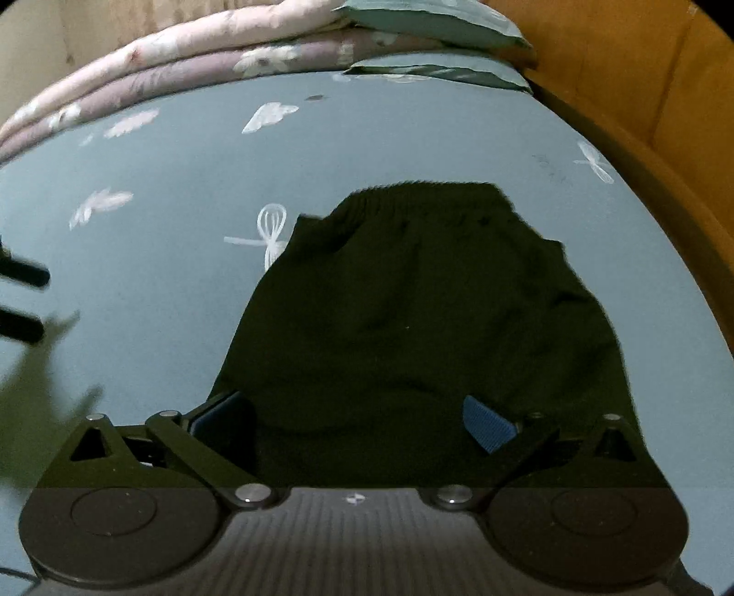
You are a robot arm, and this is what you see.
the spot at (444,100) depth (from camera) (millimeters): 500
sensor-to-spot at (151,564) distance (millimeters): 32
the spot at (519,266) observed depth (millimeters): 170
